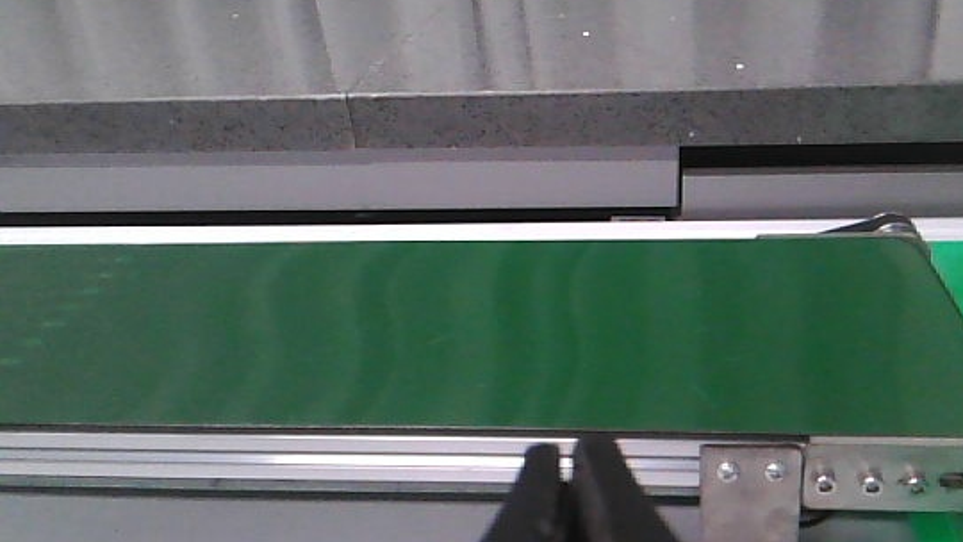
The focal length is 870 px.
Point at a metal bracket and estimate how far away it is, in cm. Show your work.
Position in the image: (749, 482)
Edges: (701, 521), (798, 521)
Apparent size = 798 - 701 = 97 px
True size ≈ 3.3 cm
Distance from the camera = focal length * true size / apparent size = 870 * 3.3 / 97 = 29.6 cm
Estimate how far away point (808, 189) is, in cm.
60.2
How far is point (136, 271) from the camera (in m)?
0.438
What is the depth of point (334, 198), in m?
0.641
